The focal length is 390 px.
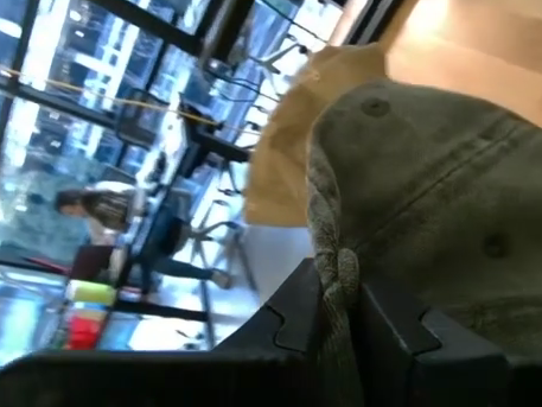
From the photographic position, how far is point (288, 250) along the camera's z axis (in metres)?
2.312

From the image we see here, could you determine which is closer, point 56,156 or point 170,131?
point 170,131

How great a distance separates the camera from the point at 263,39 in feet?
9.508

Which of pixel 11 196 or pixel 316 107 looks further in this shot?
pixel 11 196

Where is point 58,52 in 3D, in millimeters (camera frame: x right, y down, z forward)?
(-1547, -1103, 2929)

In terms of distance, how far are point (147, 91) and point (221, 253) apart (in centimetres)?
142.7

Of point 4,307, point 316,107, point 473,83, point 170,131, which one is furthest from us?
point 4,307

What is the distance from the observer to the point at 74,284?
2.189 meters

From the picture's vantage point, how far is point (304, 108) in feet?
1.181

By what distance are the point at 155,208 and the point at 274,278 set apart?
0.845 metres

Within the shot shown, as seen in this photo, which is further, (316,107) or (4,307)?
(4,307)

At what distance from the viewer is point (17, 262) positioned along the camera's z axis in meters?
3.497

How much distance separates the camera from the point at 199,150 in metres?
2.491

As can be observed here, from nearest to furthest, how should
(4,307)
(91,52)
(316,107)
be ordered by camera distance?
1. (316,107)
2. (91,52)
3. (4,307)

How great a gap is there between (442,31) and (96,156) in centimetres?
326.0

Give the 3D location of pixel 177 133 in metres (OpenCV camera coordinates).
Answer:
(-0.475, -0.359, 2.016)

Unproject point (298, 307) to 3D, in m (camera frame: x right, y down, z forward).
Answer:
(0.005, 0.020, 0.072)

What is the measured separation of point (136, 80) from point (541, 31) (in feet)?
10.334

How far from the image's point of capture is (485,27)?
42.8 cm

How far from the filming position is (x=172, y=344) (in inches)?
129.14

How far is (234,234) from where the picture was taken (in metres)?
3.095

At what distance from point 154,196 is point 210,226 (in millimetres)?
1243

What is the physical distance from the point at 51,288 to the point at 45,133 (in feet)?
4.749
